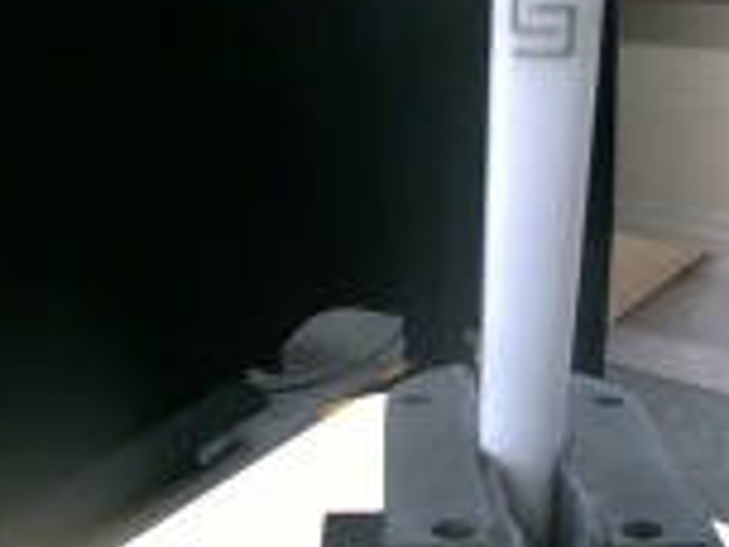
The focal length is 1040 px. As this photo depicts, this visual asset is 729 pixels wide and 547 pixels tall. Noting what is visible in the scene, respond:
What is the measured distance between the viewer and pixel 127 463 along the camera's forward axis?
1.66 m

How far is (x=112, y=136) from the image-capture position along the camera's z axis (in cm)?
150.9

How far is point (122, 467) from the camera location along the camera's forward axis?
5.426ft

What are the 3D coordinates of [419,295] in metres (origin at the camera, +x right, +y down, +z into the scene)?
(0.097, 0.040, 1.797)

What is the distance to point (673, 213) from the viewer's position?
5.865 ft

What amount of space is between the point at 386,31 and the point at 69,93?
48.3 cm

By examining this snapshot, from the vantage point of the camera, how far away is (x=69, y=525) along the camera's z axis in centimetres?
160.5

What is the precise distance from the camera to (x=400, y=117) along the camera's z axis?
5.519 feet

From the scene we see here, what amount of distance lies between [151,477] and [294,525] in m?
1.18

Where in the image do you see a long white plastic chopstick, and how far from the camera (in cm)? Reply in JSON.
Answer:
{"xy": [544, 127], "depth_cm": 8.0}

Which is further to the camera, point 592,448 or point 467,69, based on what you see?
point 467,69

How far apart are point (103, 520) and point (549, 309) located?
166.8 centimetres

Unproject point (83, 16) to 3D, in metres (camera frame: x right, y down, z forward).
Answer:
(-0.366, -0.333, 1.430)

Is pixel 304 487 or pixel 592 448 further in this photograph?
pixel 304 487

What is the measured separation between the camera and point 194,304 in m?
1.69

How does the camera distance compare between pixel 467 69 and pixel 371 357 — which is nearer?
pixel 467 69

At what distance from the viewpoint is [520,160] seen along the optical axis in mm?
81

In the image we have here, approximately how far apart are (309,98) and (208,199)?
0.25 meters
